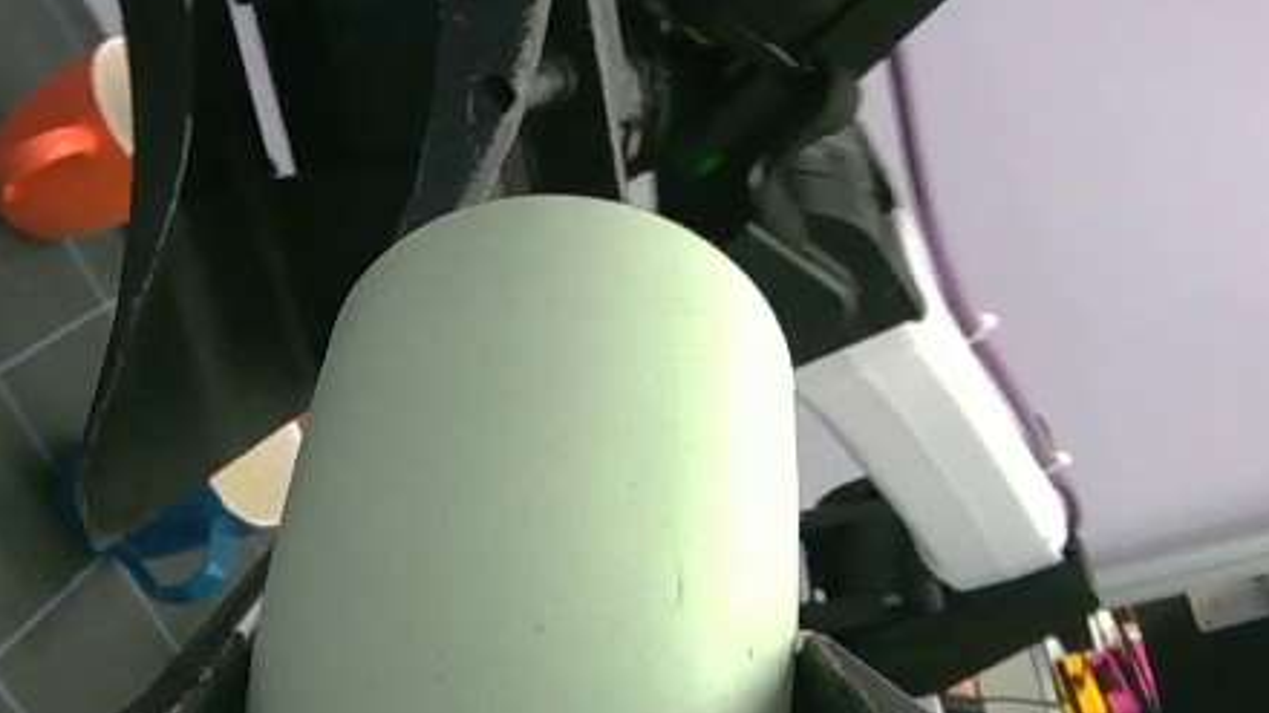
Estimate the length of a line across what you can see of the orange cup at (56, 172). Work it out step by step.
True span ~ 8.7 cm
Opposite edges: (56, 76), (56, 238)
Apparent span = 238 - 76 = 162 px
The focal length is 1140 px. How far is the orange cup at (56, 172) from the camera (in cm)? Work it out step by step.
Depth = focal length * true span / apparent span = 1140 * 8.7 / 162 = 61.2 cm
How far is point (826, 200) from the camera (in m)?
0.313
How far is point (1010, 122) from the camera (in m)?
0.684
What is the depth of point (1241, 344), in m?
0.726
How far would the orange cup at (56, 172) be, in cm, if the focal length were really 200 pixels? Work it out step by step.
Depth = focal length * true span / apparent span = 200 * 8.7 / 162 = 10.7 cm
